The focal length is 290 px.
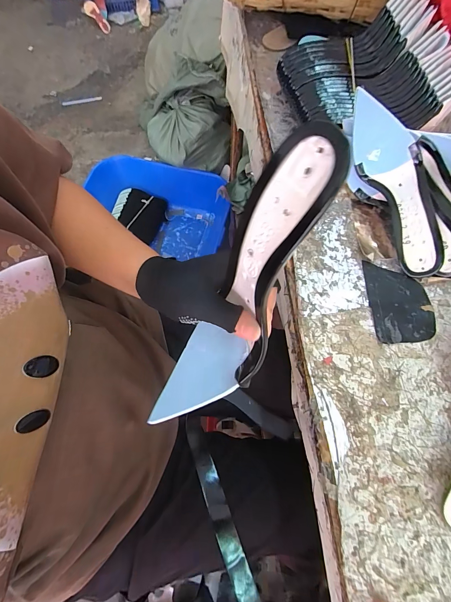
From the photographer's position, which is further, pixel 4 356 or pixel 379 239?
pixel 379 239

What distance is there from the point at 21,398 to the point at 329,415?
11.69 inches

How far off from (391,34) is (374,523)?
64.3 cm

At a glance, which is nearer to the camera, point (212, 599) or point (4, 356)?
point (4, 356)

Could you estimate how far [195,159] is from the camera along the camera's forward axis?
1.109 m

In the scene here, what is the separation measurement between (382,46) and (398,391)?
19.70 inches

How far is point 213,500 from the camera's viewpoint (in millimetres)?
386

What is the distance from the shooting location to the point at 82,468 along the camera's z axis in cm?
27.5

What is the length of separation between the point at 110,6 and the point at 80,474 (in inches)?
106.08

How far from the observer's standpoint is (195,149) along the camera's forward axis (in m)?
1.062

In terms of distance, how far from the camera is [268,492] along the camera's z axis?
399 millimetres

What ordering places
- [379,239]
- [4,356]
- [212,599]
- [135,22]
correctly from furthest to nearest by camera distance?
[135,22] → [212,599] → [379,239] → [4,356]

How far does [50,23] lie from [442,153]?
2.656 m

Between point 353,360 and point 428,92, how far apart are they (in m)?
0.383

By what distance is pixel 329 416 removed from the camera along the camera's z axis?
32.9 centimetres

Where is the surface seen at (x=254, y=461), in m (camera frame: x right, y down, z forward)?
(0.044, 0.240, 0.431)

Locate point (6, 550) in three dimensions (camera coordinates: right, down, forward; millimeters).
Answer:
(-139, 159, 183)

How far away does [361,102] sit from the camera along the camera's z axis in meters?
0.354

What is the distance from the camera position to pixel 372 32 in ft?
1.461

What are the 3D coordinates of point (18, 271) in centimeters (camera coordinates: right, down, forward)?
(-14.5, -2.1, 20.2)

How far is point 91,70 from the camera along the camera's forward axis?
1.707m

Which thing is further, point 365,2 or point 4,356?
point 365,2

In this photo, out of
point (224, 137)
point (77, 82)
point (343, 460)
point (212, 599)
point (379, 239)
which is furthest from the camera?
point (77, 82)
